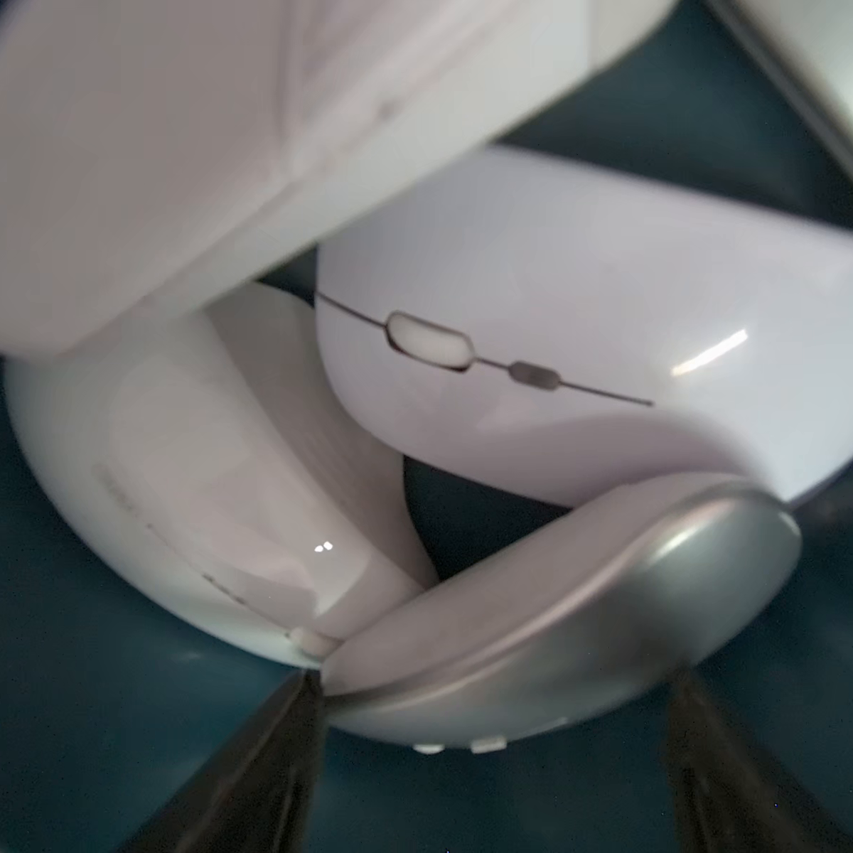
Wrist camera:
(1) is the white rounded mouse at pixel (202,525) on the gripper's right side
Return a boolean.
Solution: false
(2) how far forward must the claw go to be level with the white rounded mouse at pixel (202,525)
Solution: roughly 0.6 centimeters
